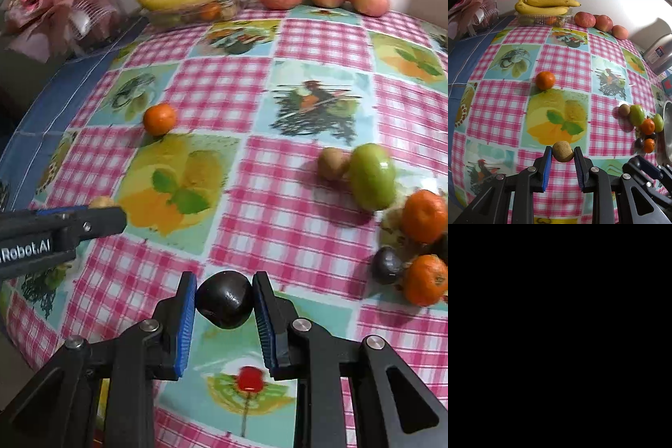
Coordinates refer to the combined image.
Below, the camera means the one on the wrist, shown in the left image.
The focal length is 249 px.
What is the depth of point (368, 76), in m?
0.214
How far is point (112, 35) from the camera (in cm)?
41.3
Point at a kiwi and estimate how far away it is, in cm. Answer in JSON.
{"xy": [331, 164], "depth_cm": 17.2}
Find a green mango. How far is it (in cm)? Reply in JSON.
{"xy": [373, 176], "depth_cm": 14.7}
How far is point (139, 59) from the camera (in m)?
0.332
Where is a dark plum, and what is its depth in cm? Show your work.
Pixel: (225, 304)
Endpoints: (204, 280), (249, 317)
Size in the image = √((249 - 204)² + (317 - 280)²) = 58 px
Actual size ≈ 2.7 cm
Depth = focal length · actual size / size in the image = 249 · 2.7 / 58 = 11.6 cm
